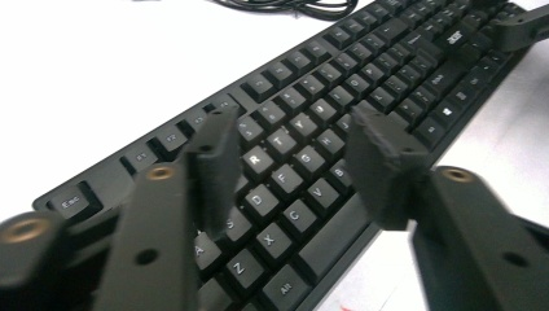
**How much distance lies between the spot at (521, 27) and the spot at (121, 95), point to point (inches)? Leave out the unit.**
11.2

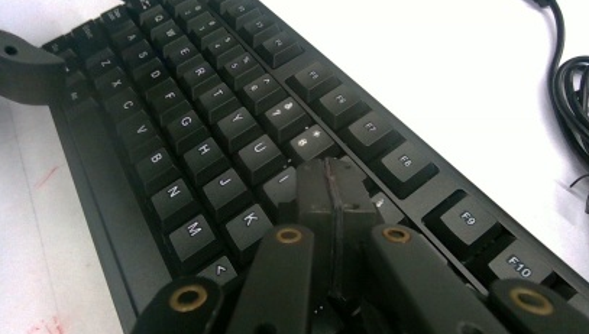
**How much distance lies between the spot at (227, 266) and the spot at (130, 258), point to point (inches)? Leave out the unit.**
1.5

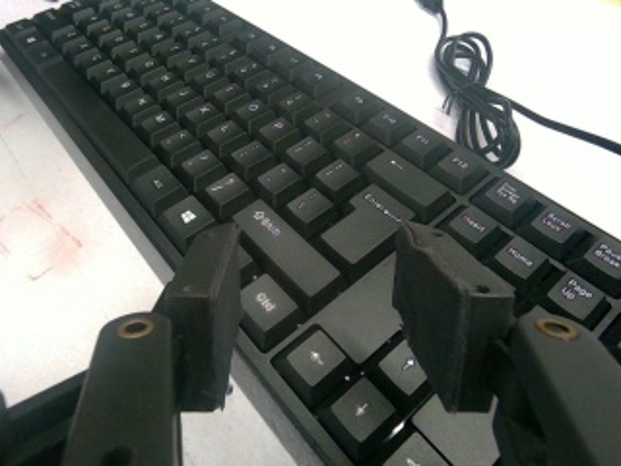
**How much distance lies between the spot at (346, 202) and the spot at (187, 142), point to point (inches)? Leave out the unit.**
3.0

